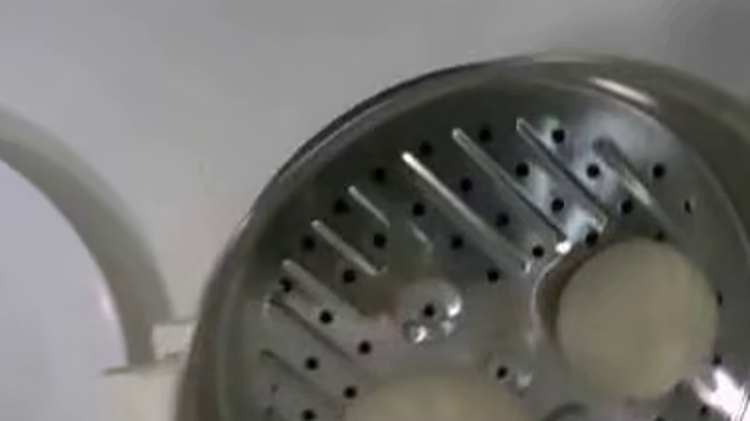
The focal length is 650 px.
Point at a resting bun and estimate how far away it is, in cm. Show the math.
Position in the image: (638, 319)
Endpoints: (582, 375), (694, 263)
Span in pixels = √((694 − 582)² + (375 − 263)²) = 158 px
Actual span ≈ 7.3 cm
Distance = focal length × actual span / span in pixels = 650 × 7.3 / 158 = 30.0 cm
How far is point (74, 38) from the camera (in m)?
0.40
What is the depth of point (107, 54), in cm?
40.1
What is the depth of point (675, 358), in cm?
29.5
